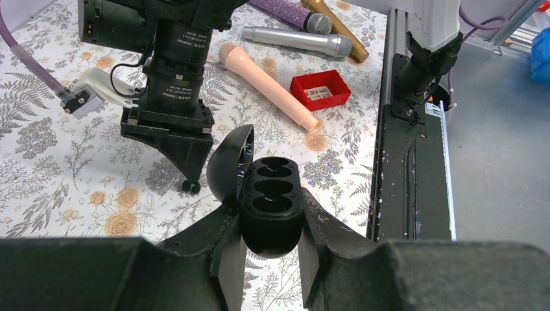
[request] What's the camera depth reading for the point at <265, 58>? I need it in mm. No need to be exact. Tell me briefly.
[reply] I'd say 587 millimetres.
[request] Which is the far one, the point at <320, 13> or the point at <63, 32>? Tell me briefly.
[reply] The farther one is the point at <320, 13>.
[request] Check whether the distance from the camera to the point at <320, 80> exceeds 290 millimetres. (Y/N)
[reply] Y
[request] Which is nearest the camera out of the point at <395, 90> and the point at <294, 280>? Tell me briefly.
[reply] The point at <294, 280> is the nearer one.
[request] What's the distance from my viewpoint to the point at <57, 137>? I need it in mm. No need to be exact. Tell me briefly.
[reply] It's roughly 421 millimetres from the lens.
